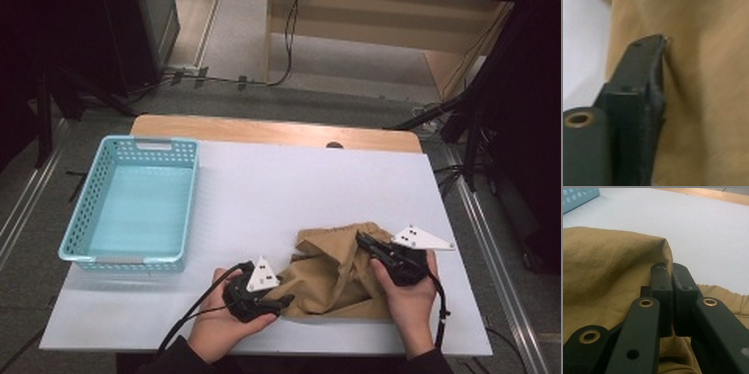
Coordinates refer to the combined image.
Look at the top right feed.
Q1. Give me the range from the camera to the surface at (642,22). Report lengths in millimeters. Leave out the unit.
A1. 117

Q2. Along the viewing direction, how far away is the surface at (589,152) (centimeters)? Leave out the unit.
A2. 6.5

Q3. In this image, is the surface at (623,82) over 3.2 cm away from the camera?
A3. yes

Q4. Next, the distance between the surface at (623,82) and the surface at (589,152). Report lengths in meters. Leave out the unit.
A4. 0.020

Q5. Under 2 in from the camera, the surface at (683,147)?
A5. no

